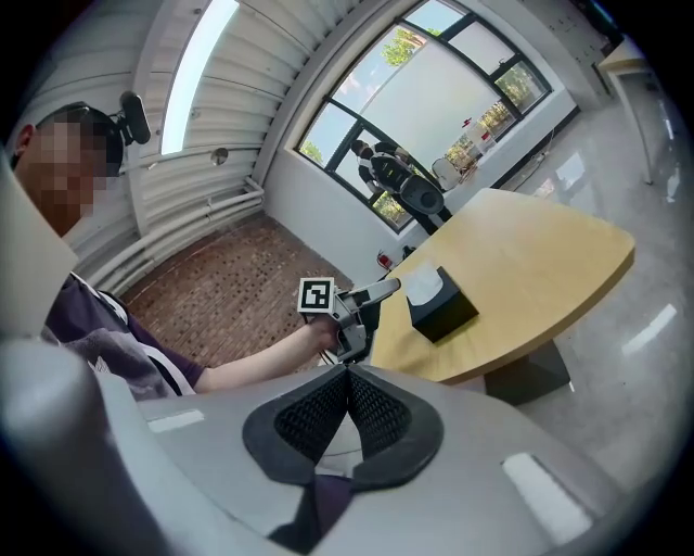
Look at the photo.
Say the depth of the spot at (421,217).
around 177 cm
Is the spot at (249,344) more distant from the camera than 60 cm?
yes
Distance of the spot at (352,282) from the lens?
around 304 cm
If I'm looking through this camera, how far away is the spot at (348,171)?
around 224 cm
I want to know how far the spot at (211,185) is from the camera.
around 162 cm
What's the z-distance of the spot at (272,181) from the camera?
around 232 cm
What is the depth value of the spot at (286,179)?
around 227 cm
